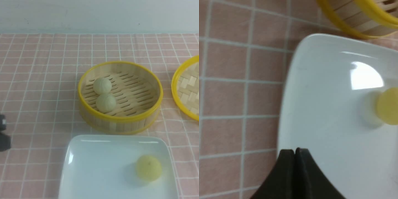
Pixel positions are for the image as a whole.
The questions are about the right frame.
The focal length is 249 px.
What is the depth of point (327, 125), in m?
0.325
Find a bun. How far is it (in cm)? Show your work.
Position in the image: (393, 105)
Edges: (391, 124), (396, 87)
Apparent span = √((396 - 391)² + (124 - 87)²) = 37 px
Actual span ≈ 5.3 cm
Depth = focal length × actual span / apparent span = 249 × 5.3 / 37 = 35.7 cm
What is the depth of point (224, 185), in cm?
26.8
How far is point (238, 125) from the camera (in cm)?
27.8
